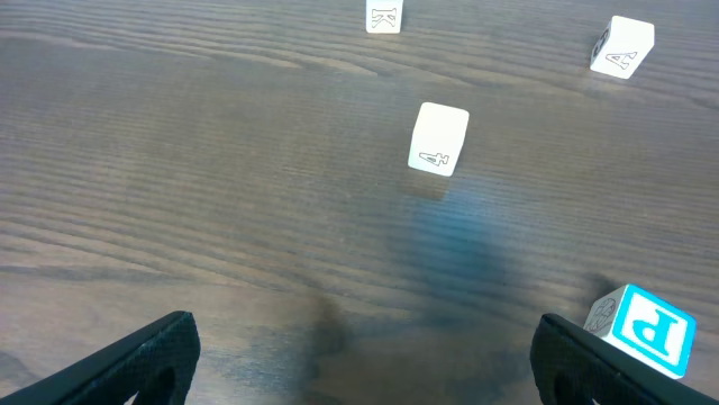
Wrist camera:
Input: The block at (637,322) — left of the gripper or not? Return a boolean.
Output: False
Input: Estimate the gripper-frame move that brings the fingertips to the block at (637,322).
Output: 12.0 cm to the right / 4.3 cm down / 4.8 cm forward
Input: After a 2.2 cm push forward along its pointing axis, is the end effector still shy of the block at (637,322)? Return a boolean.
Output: True
